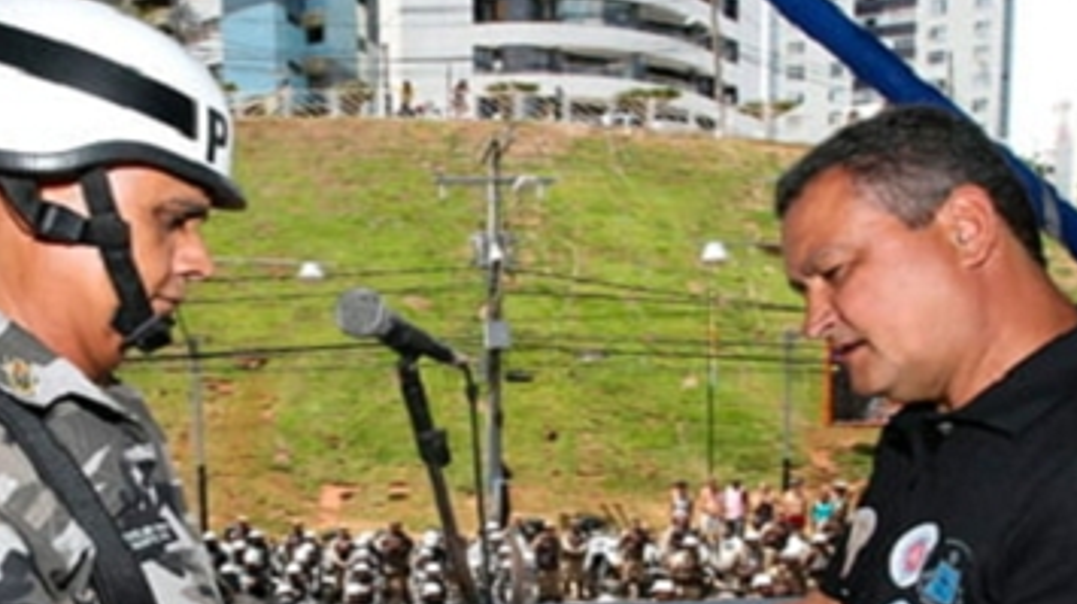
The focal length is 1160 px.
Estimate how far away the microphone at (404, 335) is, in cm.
169.3
